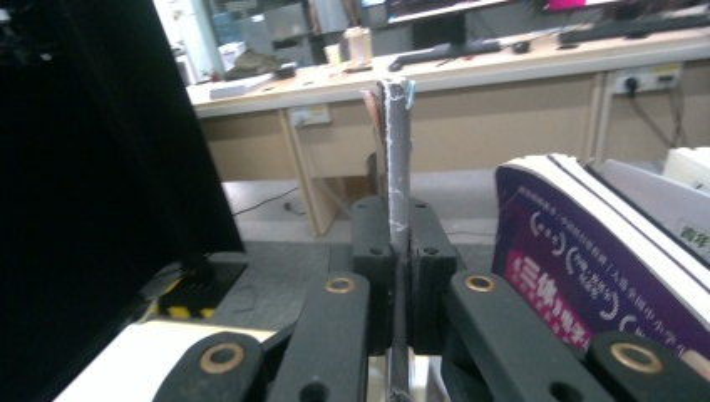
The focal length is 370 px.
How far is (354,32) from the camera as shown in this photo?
163.7 cm

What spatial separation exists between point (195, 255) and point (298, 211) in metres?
0.664

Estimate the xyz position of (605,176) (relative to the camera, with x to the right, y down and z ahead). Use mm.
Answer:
(130, -13, 187)

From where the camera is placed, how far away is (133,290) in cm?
148.8

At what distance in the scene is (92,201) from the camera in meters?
1.297

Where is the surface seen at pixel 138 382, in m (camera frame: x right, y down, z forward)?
(-0.267, 0.223, 0.445)

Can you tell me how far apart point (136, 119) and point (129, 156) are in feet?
0.464

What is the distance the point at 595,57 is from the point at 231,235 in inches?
58.76

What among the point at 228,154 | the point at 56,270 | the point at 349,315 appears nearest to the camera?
the point at 349,315

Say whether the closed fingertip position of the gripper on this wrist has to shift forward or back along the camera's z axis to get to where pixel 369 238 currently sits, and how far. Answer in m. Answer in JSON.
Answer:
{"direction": "back", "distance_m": 0.027}

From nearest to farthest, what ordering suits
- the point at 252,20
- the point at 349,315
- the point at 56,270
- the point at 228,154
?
the point at 349,315 → the point at 56,270 → the point at 228,154 → the point at 252,20

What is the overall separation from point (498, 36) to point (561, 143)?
67.9cm

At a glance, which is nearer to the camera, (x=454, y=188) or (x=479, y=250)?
(x=479, y=250)

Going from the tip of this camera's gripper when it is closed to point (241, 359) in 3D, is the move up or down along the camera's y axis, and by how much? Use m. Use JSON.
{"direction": "down", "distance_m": 0.017}

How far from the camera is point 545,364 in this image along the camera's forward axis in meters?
0.052

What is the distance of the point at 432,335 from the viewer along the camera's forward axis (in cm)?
8.1

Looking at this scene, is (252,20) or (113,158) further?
(252,20)

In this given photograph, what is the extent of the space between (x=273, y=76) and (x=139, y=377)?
155.4cm

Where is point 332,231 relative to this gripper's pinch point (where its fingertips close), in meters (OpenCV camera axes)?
(-0.123, 0.149, 1.754)

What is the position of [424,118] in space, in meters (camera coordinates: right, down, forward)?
(0.271, -0.324, 1.415)

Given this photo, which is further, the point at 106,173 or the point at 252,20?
the point at 252,20

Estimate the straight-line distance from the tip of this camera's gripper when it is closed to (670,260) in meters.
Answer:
0.100

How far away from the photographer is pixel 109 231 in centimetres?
136.8

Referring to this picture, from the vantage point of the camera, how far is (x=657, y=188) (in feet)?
0.533

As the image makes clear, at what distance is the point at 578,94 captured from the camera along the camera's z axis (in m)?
1.245

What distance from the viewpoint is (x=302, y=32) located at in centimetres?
385.5

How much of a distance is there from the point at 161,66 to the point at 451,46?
1200 mm
